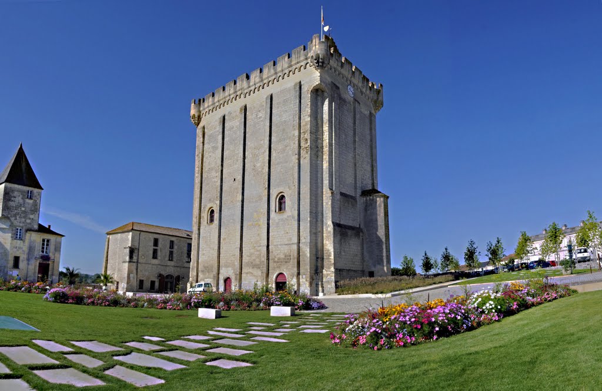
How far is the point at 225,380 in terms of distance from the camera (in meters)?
6.20

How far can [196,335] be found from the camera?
1052cm

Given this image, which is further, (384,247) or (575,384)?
(384,247)

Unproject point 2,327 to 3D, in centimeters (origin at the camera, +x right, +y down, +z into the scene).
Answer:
(-655, 290, 914)

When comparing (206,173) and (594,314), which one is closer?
(594,314)

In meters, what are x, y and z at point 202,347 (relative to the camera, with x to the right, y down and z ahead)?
(-2.05, 3.17, 8.66)

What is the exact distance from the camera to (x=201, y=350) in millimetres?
8445

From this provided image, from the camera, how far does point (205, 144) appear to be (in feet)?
129

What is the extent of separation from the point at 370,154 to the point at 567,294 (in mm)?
25485

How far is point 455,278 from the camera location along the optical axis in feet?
103

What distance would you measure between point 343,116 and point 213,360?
2707 cm

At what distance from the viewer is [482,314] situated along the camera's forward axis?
30.2 feet

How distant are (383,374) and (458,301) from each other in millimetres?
4992

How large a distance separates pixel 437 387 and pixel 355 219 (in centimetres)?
2644

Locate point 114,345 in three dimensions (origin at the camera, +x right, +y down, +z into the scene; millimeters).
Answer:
(-3871, 3109, 8633)

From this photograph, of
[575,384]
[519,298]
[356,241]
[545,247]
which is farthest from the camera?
[545,247]

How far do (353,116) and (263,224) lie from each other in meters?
11.4

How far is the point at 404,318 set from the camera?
847 centimetres

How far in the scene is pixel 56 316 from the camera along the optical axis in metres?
12.5

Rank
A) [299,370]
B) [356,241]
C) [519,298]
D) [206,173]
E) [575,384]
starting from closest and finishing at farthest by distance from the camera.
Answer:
[575,384] → [299,370] → [519,298] → [356,241] → [206,173]

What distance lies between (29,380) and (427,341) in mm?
6623

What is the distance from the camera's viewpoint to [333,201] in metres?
29.2

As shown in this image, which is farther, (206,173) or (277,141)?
(206,173)
